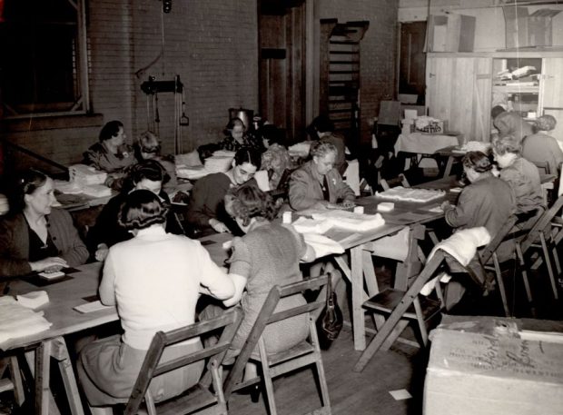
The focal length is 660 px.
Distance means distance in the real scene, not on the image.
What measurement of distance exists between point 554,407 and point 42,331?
2.48 meters

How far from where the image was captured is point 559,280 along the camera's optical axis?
23.2ft

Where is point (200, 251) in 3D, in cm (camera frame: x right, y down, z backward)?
(-43, 23, -348)

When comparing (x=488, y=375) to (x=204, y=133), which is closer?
(x=488, y=375)

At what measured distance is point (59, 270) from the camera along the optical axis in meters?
4.37

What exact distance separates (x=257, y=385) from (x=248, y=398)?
0.11m

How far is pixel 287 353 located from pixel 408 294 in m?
1.10

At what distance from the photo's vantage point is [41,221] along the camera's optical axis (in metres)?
4.73

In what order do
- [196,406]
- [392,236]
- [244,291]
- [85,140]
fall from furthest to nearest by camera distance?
1. [85,140]
2. [392,236]
3. [244,291]
4. [196,406]

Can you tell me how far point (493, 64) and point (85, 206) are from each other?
10.1m

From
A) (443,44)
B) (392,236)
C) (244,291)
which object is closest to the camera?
(244,291)

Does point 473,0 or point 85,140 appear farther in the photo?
point 473,0

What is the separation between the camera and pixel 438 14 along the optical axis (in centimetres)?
1443

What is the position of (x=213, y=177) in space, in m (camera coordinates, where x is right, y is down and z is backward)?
(-0.63, -0.28, -6.13)

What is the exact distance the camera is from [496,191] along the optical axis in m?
5.66

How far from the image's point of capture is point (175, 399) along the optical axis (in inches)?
136

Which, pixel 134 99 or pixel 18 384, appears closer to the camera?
pixel 18 384

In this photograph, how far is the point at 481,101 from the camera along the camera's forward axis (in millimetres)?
14008

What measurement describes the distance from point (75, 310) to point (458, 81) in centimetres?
1218

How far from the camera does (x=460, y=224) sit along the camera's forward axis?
18.8 ft

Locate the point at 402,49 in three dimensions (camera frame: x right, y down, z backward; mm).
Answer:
(3051, -3977, -16578)

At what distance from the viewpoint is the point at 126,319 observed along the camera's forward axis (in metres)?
3.36

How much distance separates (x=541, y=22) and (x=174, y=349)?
12052mm
